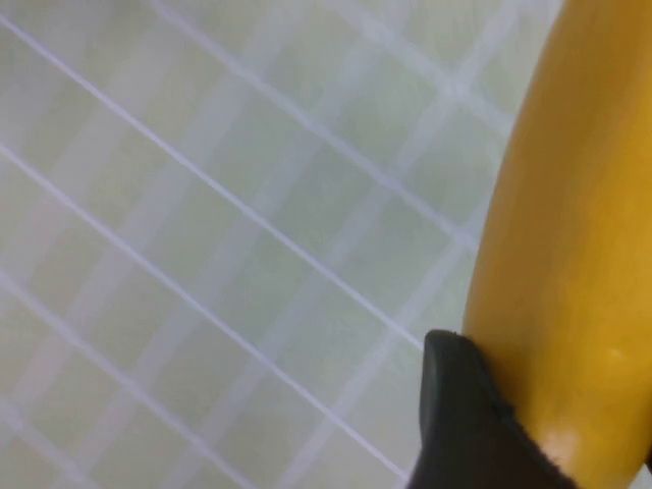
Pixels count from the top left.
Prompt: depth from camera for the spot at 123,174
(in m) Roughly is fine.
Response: around 0.30 m

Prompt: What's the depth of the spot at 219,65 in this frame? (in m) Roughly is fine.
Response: around 0.29 m

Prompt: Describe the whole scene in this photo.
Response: A pale, greenish-beige surface with a grid of light lines fills most of the view. On the right is a smooth, shiny, yellow-orange object that runs out of the frame. A dark gripper finger is beside its lower end.

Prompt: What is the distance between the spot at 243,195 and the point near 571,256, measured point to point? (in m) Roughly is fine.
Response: around 0.21 m

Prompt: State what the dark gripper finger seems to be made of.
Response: Black plastic or rubber

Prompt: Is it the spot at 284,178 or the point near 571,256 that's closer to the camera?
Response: the point near 571,256

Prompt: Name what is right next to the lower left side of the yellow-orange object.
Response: A dark gripper finger

